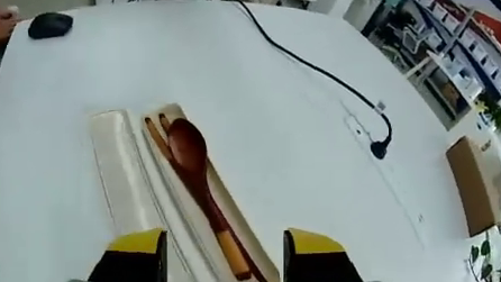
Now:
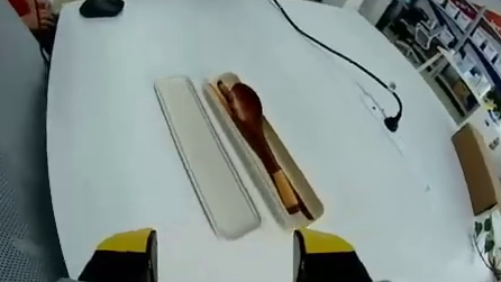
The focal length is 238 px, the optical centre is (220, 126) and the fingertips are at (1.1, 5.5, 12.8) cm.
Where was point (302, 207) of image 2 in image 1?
[256, 272]
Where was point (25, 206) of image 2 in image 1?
out of view
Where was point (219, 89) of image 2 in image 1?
[161, 124]
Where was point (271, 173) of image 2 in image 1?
[216, 233]
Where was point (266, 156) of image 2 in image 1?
[211, 213]
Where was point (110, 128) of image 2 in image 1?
[38, 174]
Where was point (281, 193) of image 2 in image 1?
[228, 257]
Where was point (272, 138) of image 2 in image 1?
[219, 189]
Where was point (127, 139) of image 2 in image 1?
[54, 189]
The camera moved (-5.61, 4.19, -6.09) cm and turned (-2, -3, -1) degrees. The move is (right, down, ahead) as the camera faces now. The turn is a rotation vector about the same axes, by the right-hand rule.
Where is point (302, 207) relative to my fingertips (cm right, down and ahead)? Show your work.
Same point in image 1: (256, 272)
Lens distortion: too large to triangulate
Estimated depth ≈ 26.0 cm
Right of the camera ≈ 9.7 cm
Down from the camera ≈ 9.6 cm
Offset = (right, down, depth) - fingertips = (9.7, 9.6, 26.0) - (1.1, 5.5, 12.8) = (8.6, 4.1, 13.2) cm
Between the fingers? no
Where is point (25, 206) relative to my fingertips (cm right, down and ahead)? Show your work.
Same point in image 1: out of view, so can't triangulate
Estimated depth ≈ 18.5 cm
Right of the camera ≈ -21.6 cm
Down from the camera ≈ 8.8 cm
Offset = (right, down, depth) - fingertips = (-21.6, 8.8, 18.5) - (1.1, 5.5, 12.8) = (-22.7, 3.3, 5.7) cm
Between the fingers? no
